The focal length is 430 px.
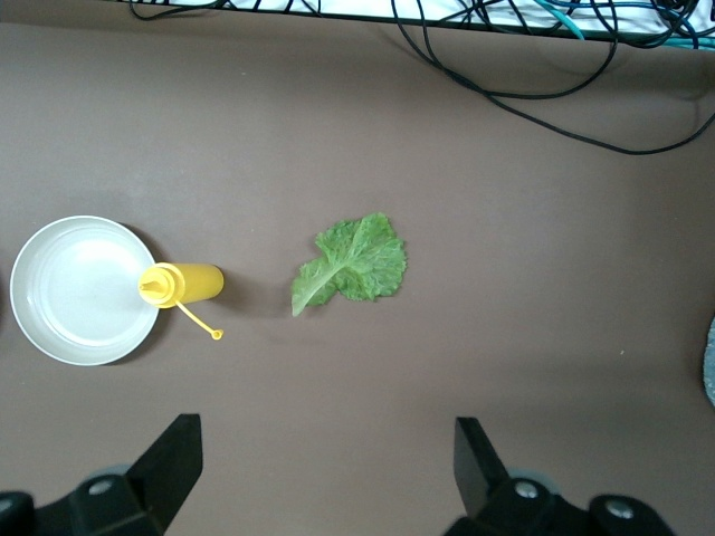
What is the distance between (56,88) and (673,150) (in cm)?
84.7

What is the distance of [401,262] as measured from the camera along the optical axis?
583 millimetres

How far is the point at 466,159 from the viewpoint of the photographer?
587 millimetres

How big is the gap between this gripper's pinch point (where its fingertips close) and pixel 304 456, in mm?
480

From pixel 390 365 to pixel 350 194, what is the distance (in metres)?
0.240

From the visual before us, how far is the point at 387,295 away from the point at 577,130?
0.344 m

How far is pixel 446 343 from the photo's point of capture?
59.2cm

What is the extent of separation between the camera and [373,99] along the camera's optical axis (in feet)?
1.920

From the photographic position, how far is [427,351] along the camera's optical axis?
23.33 inches

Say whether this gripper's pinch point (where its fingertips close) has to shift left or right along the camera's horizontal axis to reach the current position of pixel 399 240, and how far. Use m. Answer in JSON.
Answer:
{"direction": "right", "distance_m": 0.063}

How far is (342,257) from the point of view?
57.2 cm

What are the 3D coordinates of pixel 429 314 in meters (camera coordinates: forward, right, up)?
(0.592, 0.094, -0.060)

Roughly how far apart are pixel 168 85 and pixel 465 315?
0.513 metres

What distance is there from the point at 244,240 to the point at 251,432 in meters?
0.265

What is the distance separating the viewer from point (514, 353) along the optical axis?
23.32 inches

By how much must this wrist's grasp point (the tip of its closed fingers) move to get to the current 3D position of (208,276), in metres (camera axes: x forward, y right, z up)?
(0.363, -0.175, 0.052)

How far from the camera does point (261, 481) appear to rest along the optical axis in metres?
0.597

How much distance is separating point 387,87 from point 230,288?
1.137ft

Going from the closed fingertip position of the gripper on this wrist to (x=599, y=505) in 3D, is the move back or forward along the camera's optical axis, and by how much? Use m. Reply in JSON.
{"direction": "back", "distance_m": 0.066}

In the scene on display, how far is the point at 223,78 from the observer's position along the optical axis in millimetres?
584

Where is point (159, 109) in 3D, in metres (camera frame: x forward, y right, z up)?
(0.585, -0.274, 0.218)

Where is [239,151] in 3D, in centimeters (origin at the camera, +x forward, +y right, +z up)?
(58.6, -16.4, 16.1)
